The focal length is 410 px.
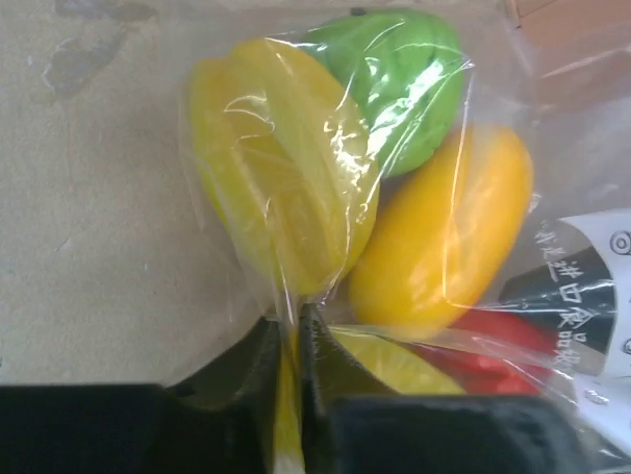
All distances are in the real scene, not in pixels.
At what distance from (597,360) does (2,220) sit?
225mm

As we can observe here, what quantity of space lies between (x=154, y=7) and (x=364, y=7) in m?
0.107

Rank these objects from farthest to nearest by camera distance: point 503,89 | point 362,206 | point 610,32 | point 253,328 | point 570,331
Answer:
point 503,89, point 610,32, point 570,331, point 362,206, point 253,328

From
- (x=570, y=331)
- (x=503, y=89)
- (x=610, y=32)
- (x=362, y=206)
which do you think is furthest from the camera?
(x=503, y=89)

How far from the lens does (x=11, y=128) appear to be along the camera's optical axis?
0.133 meters

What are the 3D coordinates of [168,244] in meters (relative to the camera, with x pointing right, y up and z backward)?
(-0.058, -0.003, -0.159)

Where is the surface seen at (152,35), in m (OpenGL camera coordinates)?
(-0.063, 0.078, -0.157)

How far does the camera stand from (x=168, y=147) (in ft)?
0.522

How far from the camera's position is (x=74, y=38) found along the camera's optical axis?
0.143 metres

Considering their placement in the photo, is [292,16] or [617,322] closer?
[617,322]

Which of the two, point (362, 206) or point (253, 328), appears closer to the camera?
point (253, 328)

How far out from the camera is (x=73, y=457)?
0.095ft

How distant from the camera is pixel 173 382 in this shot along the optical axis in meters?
0.159

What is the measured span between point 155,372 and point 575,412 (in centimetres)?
16.8

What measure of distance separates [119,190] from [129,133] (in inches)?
0.85

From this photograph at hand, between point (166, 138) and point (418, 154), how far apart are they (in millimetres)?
99

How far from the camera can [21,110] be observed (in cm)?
13.4

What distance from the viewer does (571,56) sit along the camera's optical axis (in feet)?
0.849

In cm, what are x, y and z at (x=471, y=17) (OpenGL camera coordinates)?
(9.8, 13.9, -25.6)

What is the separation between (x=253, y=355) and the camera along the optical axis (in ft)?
0.309

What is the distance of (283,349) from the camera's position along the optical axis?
11.3 cm

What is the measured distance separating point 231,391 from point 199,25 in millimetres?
151

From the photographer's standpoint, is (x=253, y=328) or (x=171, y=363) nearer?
(x=253, y=328)
